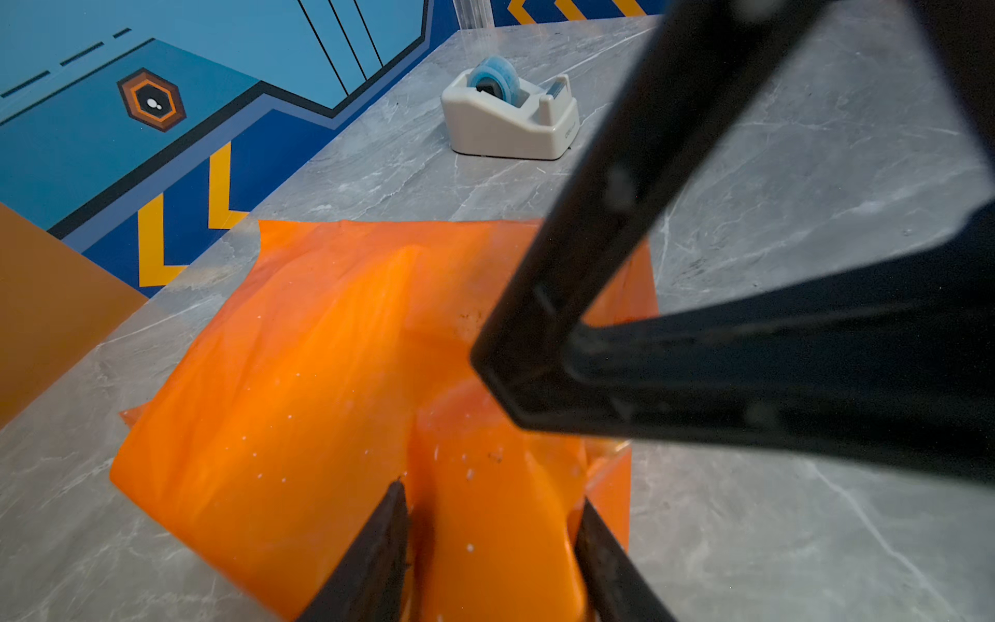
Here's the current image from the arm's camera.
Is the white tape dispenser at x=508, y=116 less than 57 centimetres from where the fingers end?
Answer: yep
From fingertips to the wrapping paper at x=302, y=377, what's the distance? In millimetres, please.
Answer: 77 millimetres
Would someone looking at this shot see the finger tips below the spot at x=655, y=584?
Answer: nope
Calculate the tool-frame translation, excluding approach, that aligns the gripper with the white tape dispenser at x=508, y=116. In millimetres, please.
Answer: 18 millimetres right; 88 millimetres up
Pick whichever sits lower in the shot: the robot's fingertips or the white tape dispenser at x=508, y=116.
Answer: the robot's fingertips
